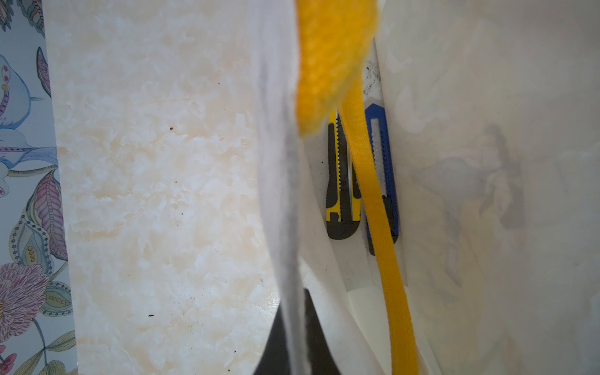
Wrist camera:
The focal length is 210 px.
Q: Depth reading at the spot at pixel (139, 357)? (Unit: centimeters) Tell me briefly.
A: Estimated at 28.8 cm.
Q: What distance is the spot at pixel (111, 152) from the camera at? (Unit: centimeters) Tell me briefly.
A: Around 27.1 cm.
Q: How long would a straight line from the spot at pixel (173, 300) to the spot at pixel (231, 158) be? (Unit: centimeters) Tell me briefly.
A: Just about 19.3 cm.
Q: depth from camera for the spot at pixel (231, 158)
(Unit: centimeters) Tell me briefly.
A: That's 25.9 cm.
